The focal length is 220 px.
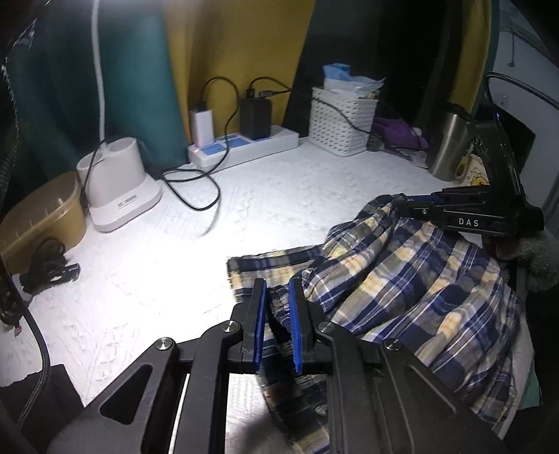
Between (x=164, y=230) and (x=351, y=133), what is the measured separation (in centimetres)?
32.6

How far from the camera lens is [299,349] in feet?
0.23

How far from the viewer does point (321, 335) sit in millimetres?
74

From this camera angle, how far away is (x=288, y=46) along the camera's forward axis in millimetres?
250

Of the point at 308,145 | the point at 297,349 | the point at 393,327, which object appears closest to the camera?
the point at 297,349

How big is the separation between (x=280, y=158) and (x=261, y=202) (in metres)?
0.12

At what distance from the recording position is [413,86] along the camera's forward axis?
50.5 centimetres

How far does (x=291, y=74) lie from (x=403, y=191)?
273 mm

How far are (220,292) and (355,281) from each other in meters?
0.10

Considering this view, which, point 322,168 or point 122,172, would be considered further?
point 322,168

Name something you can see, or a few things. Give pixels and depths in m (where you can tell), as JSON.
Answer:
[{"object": "white basket", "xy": [342, 121], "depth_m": 0.320}, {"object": "tan tub", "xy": [42, 220]}, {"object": "steel cup", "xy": [449, 141], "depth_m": 0.298}, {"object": "white power strip", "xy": [245, 145], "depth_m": 0.310}]

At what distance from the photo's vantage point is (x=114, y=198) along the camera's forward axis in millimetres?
216

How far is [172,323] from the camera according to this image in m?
0.14

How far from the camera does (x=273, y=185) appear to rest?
0.28 metres

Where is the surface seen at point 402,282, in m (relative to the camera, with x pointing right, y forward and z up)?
(0.094, 0.139, -0.038)

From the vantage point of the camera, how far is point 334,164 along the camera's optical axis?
0.34 meters

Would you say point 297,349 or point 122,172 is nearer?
point 297,349

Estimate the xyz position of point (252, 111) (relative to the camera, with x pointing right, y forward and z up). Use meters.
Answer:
(-0.039, 0.293, 0.185)
